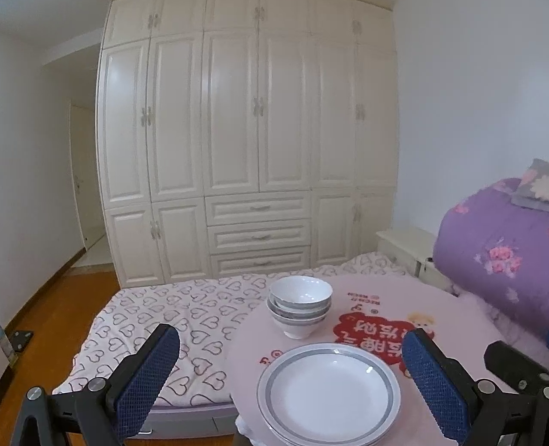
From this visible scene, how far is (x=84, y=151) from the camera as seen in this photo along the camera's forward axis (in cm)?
301.3

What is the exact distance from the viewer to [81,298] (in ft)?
5.724

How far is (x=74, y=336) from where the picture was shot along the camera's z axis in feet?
4.284

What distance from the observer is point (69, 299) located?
1.714 m

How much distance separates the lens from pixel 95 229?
125.65 inches

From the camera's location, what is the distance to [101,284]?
1980mm

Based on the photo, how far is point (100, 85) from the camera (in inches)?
46.30

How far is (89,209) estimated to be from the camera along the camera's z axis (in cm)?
314.0

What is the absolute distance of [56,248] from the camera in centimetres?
228.9
